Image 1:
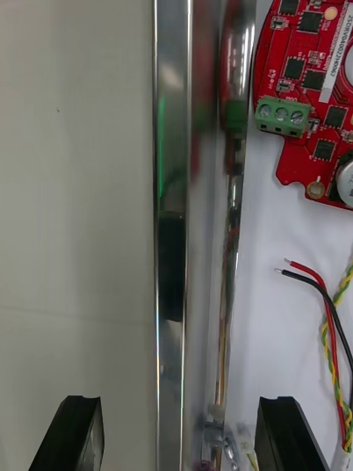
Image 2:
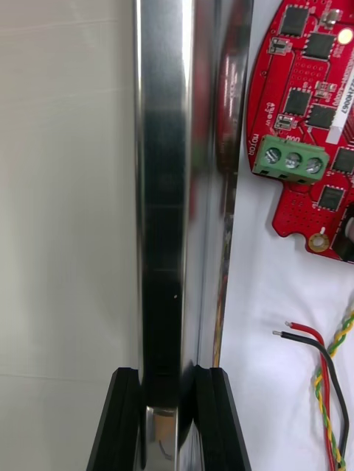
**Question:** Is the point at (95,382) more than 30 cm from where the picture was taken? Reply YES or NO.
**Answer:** NO

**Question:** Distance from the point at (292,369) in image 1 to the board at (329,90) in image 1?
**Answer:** About 11 cm

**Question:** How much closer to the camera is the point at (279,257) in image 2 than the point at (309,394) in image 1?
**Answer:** 5 cm

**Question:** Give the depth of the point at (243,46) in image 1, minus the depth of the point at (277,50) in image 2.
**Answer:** 3 cm

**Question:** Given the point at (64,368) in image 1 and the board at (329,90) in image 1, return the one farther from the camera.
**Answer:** The point at (64,368) in image 1

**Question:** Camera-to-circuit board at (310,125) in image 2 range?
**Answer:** About 8 cm

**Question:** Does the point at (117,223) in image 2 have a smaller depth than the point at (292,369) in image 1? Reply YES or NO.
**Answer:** YES

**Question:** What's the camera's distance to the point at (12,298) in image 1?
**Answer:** About 17 cm

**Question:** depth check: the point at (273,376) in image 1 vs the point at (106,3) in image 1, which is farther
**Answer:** The point at (273,376) in image 1

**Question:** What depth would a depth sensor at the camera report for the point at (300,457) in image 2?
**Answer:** About 13 cm

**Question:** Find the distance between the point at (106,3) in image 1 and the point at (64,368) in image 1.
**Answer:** About 16 cm

